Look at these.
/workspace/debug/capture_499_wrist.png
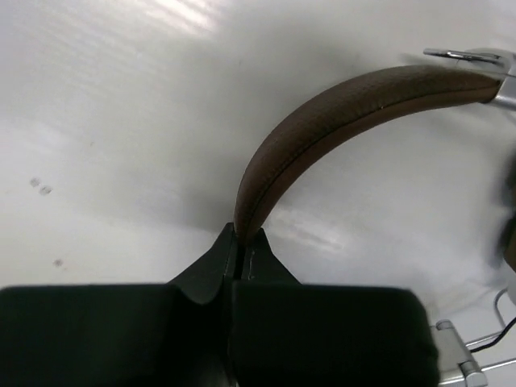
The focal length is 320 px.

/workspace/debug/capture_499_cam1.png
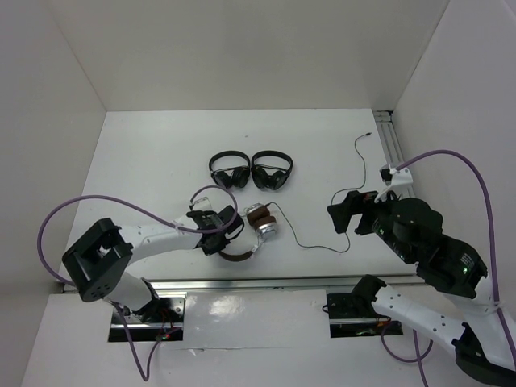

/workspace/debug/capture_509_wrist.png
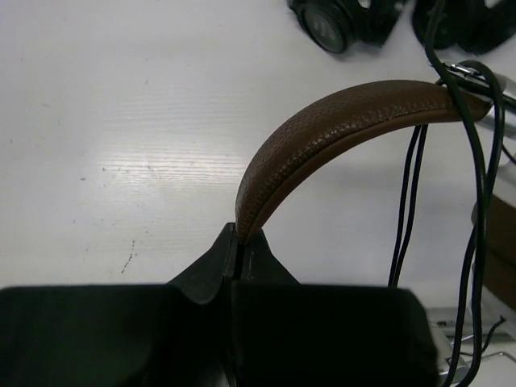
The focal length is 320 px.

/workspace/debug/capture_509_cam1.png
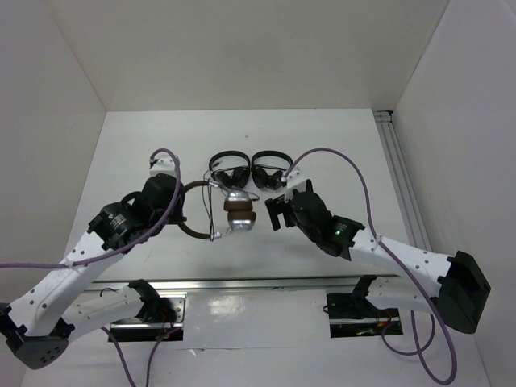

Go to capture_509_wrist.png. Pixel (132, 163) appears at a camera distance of 359 mm.
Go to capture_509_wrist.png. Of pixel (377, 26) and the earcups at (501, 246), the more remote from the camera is pixel (377, 26).
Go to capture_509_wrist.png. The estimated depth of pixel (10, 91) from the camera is 351 mm.
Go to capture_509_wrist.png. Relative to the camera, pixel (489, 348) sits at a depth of 375 mm.
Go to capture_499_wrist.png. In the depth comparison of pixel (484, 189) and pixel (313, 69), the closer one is pixel (313, 69).
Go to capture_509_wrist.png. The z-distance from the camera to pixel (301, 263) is 370 mm.
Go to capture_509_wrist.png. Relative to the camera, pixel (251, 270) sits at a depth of 90 mm.
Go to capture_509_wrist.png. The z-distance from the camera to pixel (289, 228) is 368 mm.
